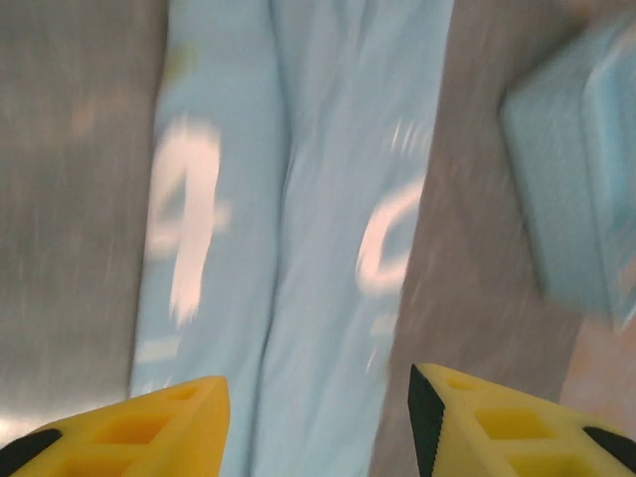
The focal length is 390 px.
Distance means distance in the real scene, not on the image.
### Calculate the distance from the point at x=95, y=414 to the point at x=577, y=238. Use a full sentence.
As the crow flies, the point at x=95, y=414 to the point at x=577, y=238 is 462 millimeters.

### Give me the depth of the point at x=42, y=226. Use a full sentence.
The distance between the lens and the point at x=42, y=226 is 205 millimeters.

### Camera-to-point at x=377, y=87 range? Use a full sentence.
The point at x=377, y=87 lies at roughly 302 millimeters from the camera.

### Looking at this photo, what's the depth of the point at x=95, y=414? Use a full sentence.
The scene depth at the point at x=95, y=414 is 69 millimeters.

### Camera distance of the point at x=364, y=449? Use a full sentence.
From the viewpoint of this photo, the point at x=364, y=449 is 368 millimeters away.

